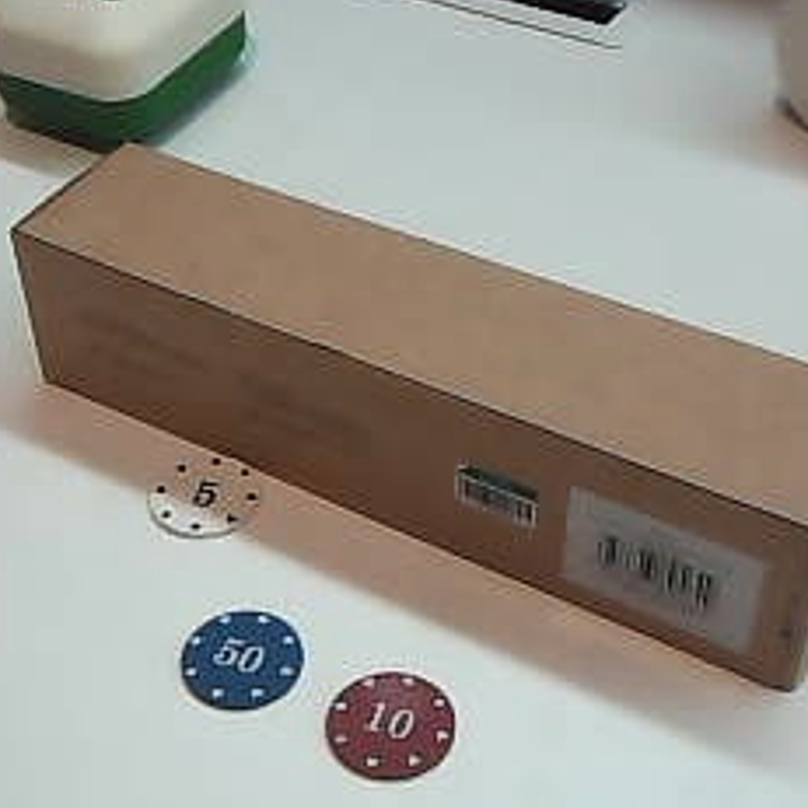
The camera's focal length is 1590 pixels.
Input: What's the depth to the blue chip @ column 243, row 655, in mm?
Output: 497mm
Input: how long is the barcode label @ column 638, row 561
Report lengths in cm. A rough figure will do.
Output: 6cm
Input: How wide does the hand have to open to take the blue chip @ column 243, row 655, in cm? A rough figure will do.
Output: 4cm
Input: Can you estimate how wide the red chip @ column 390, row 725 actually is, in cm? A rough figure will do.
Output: 4cm
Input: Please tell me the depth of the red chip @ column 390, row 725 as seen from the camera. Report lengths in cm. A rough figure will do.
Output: 47cm
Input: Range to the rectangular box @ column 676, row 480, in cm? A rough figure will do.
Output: 44cm
